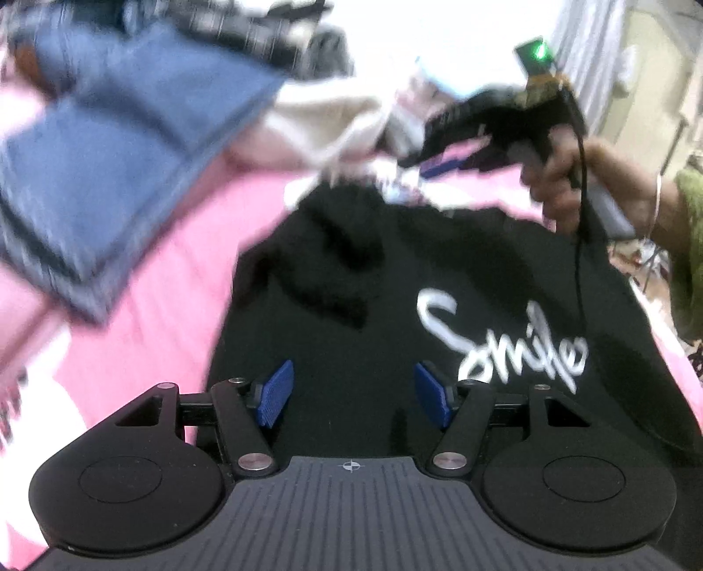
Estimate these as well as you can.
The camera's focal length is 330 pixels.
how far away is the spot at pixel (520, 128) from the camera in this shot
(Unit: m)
0.23 meters.

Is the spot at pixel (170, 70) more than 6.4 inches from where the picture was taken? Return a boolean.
True

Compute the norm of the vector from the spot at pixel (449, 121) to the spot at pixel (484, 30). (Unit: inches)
63 inches.

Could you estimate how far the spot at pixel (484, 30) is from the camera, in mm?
1173 millimeters.

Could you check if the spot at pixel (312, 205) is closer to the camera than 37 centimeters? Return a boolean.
True

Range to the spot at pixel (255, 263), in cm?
20 centimeters.

